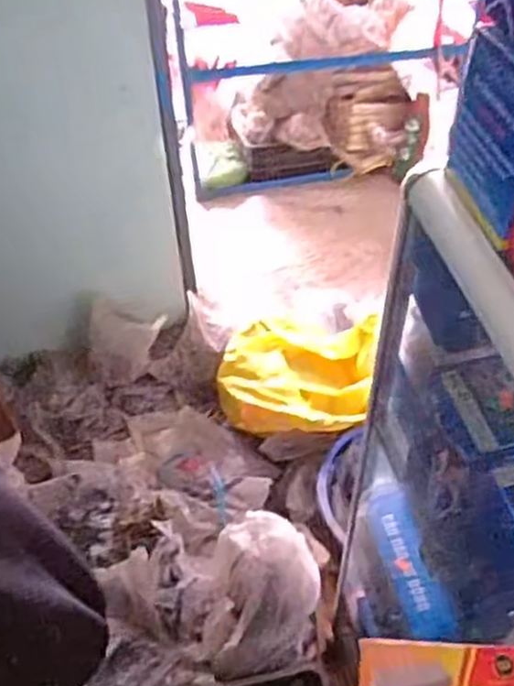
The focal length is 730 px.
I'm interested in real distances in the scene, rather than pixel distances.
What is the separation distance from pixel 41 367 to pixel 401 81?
169.3 centimetres

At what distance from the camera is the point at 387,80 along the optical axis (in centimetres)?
278.2

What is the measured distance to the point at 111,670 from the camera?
127.9 centimetres

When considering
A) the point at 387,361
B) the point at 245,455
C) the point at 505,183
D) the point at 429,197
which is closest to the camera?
the point at 505,183

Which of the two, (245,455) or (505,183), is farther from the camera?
(245,455)

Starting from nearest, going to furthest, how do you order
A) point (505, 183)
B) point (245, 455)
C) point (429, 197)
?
point (505, 183) < point (429, 197) < point (245, 455)

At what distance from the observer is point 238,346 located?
1844 millimetres

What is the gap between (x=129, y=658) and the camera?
4.284ft

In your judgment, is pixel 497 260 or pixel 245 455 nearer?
pixel 497 260

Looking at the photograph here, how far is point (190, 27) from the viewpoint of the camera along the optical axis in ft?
8.61

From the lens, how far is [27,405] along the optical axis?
1.86m

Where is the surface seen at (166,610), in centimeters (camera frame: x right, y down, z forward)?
(-16.7, 50.7, 137.4)

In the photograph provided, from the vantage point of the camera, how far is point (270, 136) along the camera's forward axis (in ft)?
8.95

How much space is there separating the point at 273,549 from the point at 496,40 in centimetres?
101.9

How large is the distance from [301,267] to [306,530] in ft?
3.71

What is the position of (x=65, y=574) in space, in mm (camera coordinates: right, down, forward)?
(-124, 153, 489)

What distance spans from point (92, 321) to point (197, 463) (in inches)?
17.90

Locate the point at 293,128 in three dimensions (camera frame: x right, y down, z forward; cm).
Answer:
(14.3, -77.4, 272.2)

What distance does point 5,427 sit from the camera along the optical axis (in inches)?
62.17

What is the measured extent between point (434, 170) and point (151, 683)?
40.94 inches

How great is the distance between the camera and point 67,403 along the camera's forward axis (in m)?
1.92

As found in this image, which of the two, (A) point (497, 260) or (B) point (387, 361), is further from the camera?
(B) point (387, 361)

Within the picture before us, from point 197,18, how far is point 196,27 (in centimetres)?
2.8
